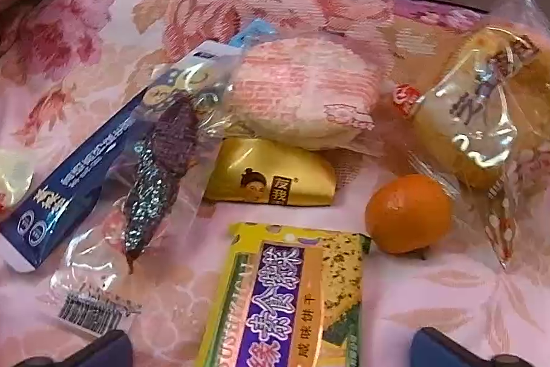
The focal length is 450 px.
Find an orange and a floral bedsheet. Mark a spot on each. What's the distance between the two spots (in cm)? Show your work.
Orange: at (410, 212), depth ≈ 16.3 cm
Floral bedsheet: at (91, 45), depth ≈ 28.1 cm
Difference across the image ≈ 21.9 cm
Depth difference = 28.1 - 16.3 = 11.8 cm
Distance = √(difference across the image² + depth difference²) = √(21.9² + 11.8²) = 24.9 cm
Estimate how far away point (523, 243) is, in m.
0.179
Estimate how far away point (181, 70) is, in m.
0.232
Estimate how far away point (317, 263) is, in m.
0.158
